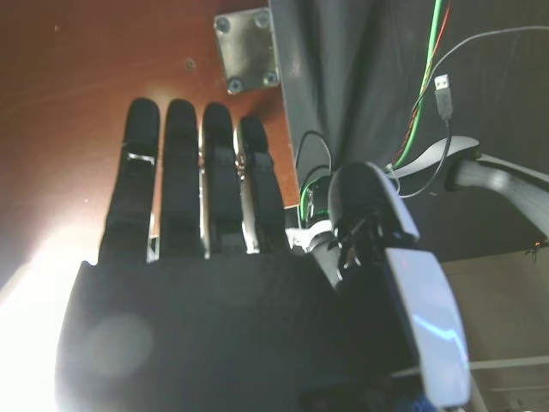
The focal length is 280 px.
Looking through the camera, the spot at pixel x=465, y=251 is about 1.00 m away.
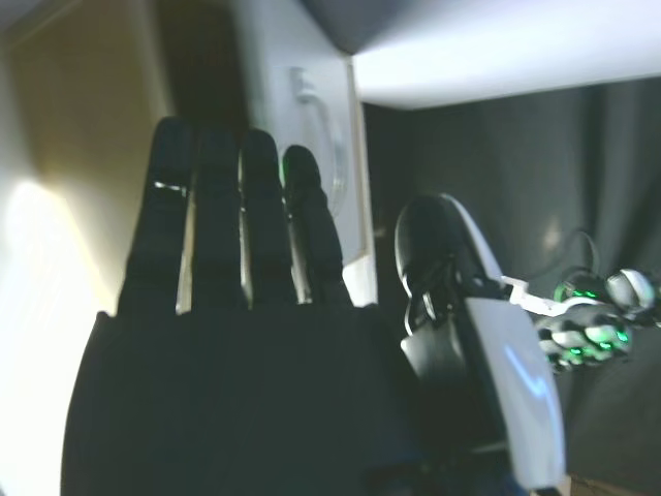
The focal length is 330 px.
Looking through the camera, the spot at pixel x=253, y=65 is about 0.18 m away.
